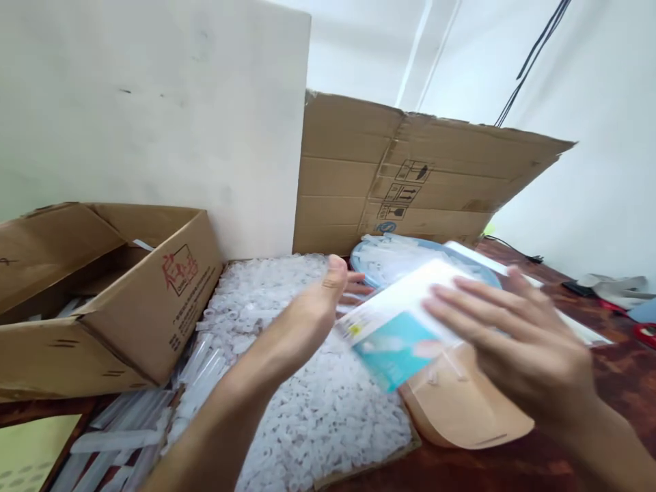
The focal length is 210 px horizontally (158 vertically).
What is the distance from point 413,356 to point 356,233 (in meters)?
0.483

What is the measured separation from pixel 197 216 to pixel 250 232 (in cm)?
13.4

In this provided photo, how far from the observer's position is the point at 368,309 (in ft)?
0.693

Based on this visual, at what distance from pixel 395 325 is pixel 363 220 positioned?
0.457 m

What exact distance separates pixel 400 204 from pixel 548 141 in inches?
14.21

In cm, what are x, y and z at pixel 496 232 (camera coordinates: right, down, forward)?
(76.4, -8.3, 93.8)

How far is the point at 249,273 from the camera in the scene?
0.459 m

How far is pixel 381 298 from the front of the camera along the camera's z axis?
0.215 meters

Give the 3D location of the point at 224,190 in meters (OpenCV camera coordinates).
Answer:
(-0.205, -0.148, 0.427)

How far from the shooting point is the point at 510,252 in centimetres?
83.4

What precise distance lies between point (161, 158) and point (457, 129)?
1.865ft

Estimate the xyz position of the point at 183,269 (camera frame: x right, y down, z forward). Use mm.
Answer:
(-217, 47, 328)

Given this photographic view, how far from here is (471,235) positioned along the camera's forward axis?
707 mm

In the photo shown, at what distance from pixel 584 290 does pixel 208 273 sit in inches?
41.75

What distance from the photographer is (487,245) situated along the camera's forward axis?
2.923 ft

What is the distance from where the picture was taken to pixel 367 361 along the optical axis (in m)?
0.181

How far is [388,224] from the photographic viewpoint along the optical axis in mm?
623

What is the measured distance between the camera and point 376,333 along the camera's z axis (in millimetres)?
194
